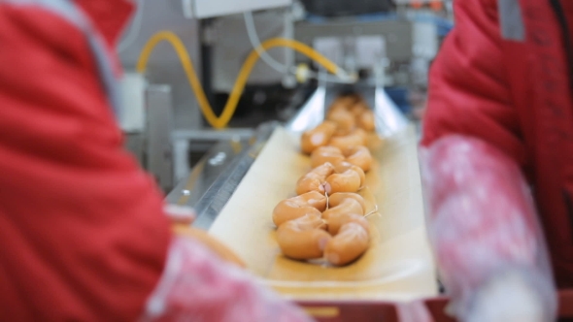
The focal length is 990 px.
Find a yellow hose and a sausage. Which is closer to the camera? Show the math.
Yellow hose: at (239, 80), depth ≈ 288.2 cm
Sausage: at (303, 238), depth ≈ 165.6 cm
Compare the depths: 165.6 < 288.2
Answer: sausage
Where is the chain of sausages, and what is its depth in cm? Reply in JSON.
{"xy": [329, 188], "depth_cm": 191.6}
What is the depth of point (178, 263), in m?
1.18
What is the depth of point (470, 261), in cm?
123.6
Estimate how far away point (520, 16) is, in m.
1.31
